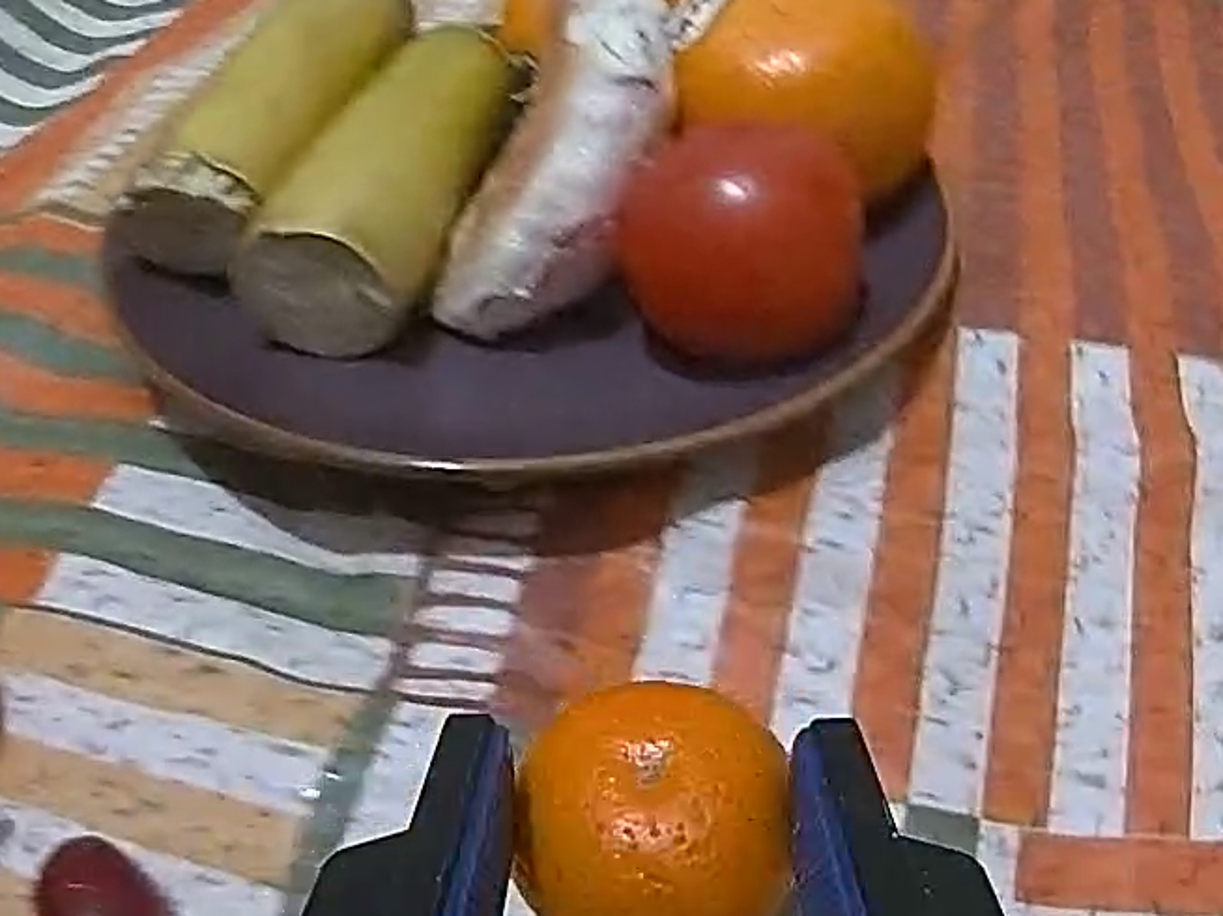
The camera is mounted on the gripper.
Is the width of the tomato at pixel (741, 219) above 2 centimeters? (Y/N)
=> Y
How far is the dark plate at pixel (575, 397) to the tomato at pixel (741, 219)? Answer in a sentence.
=> Measured in 3D, the distance from the dark plate at pixel (575, 397) to the tomato at pixel (741, 219) is 4.7 centimeters.
